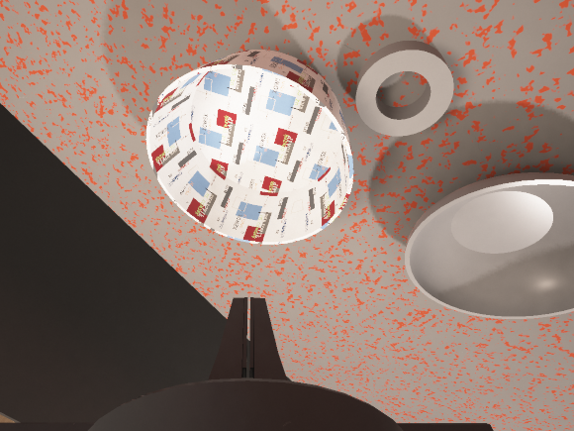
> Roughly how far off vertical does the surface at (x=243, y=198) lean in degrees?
approximately 10°
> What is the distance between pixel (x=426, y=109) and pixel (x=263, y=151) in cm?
approximately 12.4 centimetres
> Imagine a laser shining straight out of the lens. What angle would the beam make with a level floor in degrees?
approximately 46°
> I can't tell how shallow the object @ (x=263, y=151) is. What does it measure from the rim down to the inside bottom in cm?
approximately 5.4 centimetres
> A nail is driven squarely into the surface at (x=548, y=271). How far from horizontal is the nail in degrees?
approximately 50°
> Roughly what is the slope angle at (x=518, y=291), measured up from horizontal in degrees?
approximately 49°
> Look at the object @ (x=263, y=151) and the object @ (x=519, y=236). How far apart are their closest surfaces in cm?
approximately 6.1 centimetres
